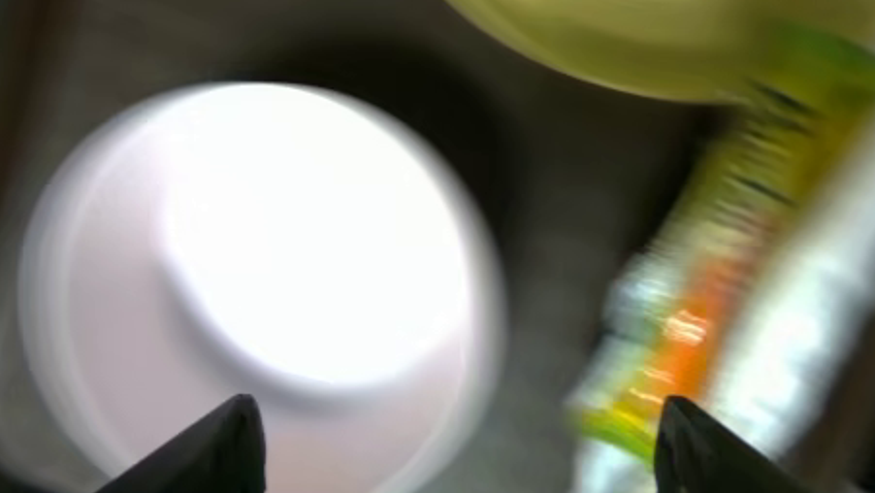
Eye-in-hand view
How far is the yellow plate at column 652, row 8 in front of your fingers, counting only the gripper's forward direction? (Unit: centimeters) 12.7
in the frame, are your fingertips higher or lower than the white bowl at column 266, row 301 Lower
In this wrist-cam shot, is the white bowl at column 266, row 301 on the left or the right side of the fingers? left
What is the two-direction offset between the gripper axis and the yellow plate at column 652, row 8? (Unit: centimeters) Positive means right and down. [6.0, -5.1]
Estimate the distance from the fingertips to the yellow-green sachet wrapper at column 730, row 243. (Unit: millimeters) 120
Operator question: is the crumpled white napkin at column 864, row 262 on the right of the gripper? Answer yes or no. Yes
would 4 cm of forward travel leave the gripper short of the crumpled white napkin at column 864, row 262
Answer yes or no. Yes
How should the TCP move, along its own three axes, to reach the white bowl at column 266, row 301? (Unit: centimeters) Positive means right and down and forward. [-6.2, 4.0, 10.7]
